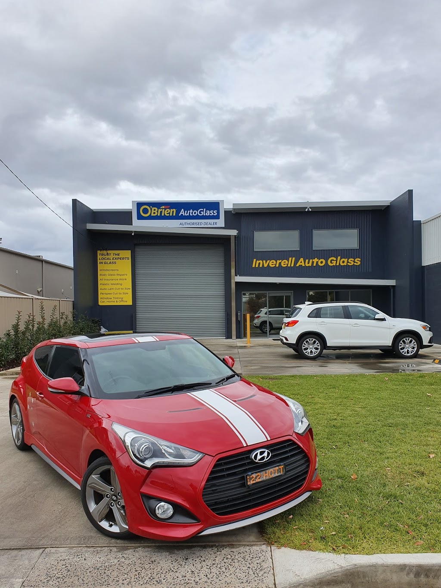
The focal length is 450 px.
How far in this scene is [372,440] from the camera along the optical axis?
5.21 meters

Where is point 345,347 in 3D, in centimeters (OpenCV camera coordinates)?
(378, 162, 1366)

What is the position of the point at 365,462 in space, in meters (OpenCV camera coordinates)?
(1.46, 1.69, 4.54)

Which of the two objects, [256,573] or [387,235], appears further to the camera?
[387,235]

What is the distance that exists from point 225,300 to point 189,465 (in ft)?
64.7

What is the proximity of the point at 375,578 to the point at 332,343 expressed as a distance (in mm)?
11111

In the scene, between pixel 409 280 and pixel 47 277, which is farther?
pixel 47 277

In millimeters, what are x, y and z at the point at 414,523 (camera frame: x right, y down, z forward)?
(1430, 1692, 3326)

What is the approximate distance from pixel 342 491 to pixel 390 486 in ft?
1.47

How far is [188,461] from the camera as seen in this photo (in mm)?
2998

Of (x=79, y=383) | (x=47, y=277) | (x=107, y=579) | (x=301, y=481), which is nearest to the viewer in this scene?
(x=107, y=579)

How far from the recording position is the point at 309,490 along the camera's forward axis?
353cm

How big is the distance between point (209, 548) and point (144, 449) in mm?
864

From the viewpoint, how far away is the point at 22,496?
414 cm

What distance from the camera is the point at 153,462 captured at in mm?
2984

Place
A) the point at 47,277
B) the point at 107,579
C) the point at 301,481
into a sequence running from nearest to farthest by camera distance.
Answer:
the point at 107,579 → the point at 301,481 → the point at 47,277

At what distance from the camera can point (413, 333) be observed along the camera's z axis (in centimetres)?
1339

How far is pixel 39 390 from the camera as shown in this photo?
4.75 metres

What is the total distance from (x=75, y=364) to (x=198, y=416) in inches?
63.0

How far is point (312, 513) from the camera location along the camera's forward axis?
3529 mm

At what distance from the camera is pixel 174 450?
120 inches

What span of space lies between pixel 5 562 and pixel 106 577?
2.52 feet

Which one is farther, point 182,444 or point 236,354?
point 236,354
